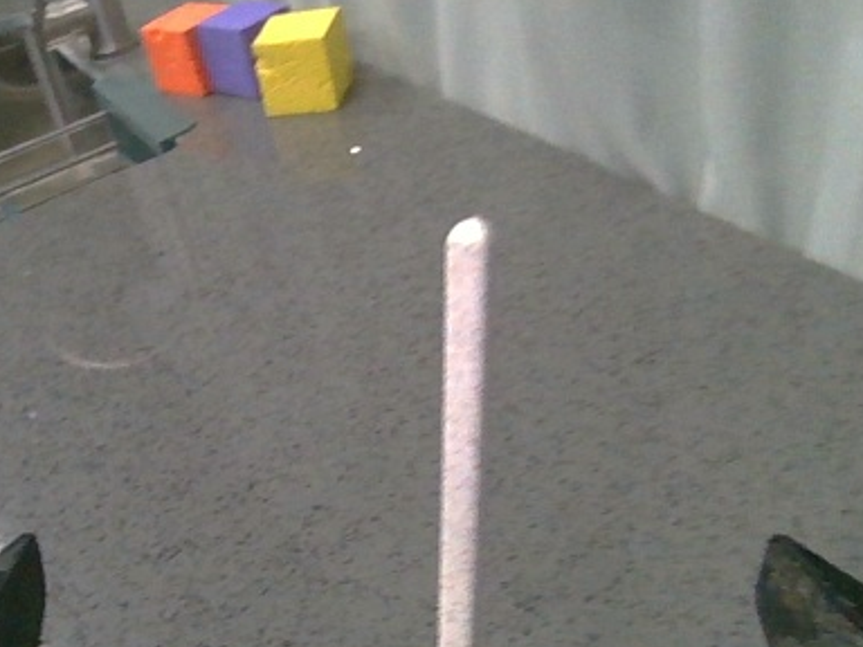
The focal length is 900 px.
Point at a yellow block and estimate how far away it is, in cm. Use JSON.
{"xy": [302, 46], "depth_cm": 69.4}
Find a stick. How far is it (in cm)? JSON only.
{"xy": [468, 241], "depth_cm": 13.6}
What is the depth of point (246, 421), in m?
0.45
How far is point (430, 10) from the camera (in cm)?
66.4
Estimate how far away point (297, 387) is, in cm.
45.9
